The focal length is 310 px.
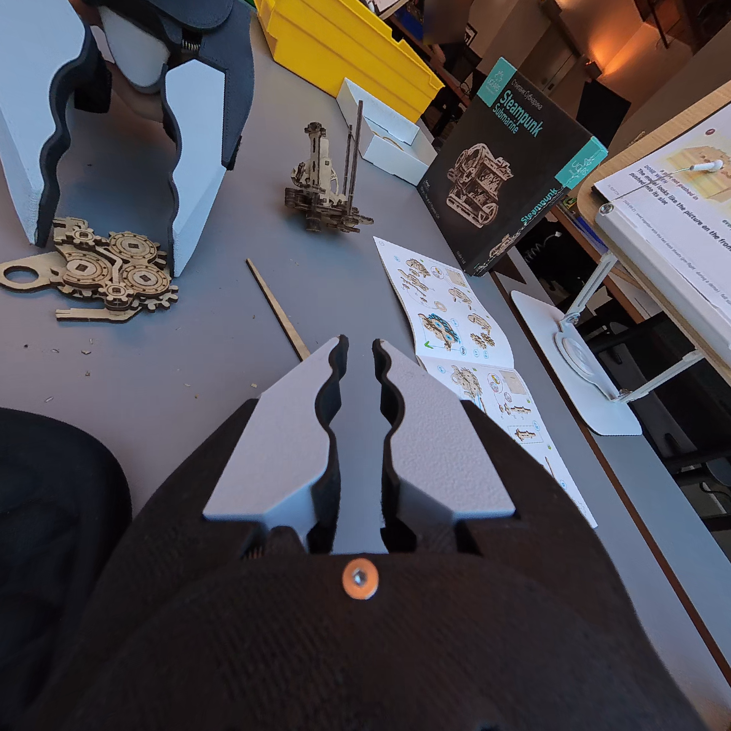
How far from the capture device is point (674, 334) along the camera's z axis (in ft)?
3.363

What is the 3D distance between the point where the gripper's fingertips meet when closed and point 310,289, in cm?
9.7

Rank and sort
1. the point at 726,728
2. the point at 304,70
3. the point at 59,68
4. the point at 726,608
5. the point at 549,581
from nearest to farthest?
the point at 549,581
the point at 59,68
the point at 726,728
the point at 726,608
the point at 304,70

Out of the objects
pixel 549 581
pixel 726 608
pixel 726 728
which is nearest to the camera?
pixel 549 581

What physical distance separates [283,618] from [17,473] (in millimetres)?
102

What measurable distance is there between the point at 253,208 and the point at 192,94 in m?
0.101

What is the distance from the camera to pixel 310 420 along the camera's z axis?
87mm

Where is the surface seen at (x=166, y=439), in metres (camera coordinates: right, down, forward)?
(-0.085, 0.032, 0.131)

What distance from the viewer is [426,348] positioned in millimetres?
262

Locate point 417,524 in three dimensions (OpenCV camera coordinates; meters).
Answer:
(0.012, 0.037, 0.072)

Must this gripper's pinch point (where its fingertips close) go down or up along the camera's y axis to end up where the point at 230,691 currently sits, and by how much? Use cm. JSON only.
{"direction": "down", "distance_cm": 5.5}

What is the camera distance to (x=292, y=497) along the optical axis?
6.7 centimetres

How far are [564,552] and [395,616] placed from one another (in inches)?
1.35

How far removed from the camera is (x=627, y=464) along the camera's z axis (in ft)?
1.150

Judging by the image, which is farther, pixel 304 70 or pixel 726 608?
pixel 304 70

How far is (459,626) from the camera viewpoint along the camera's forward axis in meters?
0.045

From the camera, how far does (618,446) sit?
1.201 feet

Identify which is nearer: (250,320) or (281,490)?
(281,490)

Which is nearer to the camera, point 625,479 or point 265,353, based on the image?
point 265,353

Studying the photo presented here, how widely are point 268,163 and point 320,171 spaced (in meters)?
0.072

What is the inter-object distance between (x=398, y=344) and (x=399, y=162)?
1.135ft

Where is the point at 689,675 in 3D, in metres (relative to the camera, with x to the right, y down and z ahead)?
(0.231, 0.221, 0.219)

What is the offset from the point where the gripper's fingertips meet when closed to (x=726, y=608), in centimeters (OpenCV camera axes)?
(34.7, 24.6, 14.0)

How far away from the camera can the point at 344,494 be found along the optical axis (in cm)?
15.9

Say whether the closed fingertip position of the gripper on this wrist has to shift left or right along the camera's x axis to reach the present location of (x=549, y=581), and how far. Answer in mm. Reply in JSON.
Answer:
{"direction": "right", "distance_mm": 34}

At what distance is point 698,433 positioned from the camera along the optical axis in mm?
951

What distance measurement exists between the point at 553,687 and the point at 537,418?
0.969 feet
